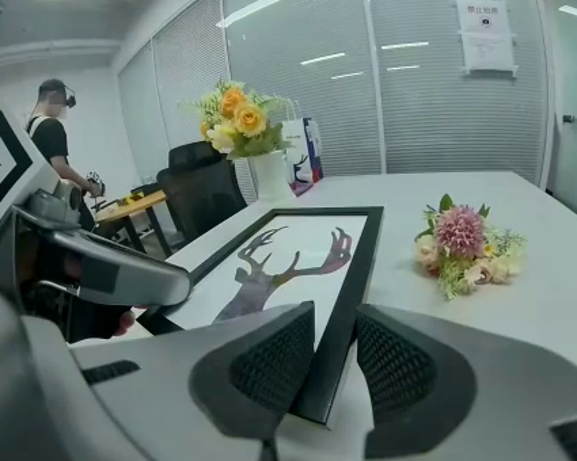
spatial distance the surface at (245, 246) to the surface at (270, 54): 160.4 centimeters.
true distance the surface at (445, 52) to the surface at (224, 45): 164.5 centimeters.
the surface at (269, 46) z distance from camera: 116.3 centimeters.
distance between the surface at (212, 149) and the surface at (231, 313): 144.8 centimeters.
the surface at (224, 45) depth estimate: 131.5 centimeters.
depth to the surface at (212, 149): 135.9 centimeters.
camera depth of the surface at (245, 246): 20.0 centimeters.
